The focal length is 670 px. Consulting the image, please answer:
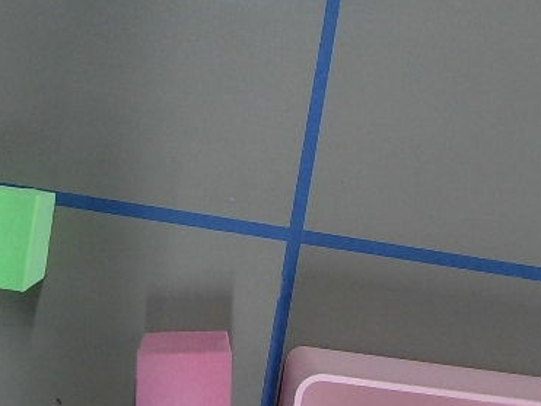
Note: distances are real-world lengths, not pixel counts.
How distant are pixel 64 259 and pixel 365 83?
0.25 meters

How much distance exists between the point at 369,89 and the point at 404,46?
0.137 ft

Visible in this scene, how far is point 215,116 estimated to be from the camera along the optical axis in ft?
1.58

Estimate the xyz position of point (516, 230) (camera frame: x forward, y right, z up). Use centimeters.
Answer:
(51.1, 18.2, -1.9)

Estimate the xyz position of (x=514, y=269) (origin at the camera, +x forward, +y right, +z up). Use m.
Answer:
(0.512, 0.180, -0.049)

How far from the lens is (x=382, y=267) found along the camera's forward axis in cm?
50.1

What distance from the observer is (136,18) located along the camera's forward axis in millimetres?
472

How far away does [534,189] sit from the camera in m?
0.51

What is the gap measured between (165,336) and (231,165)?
12.9cm

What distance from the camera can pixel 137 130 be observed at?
476 millimetres

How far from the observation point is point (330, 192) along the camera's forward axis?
494 millimetres

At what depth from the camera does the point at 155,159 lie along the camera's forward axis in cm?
47.9

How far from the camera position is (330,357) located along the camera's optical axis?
0.47 m

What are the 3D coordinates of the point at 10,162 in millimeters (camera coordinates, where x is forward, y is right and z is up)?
(467, -184, 28)

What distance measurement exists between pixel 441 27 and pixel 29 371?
1.271 feet

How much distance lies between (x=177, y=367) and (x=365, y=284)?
154 millimetres

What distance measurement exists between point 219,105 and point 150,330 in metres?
0.17

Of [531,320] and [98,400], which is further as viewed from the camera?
[531,320]

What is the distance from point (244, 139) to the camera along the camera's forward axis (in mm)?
485

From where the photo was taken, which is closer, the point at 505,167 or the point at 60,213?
the point at 60,213
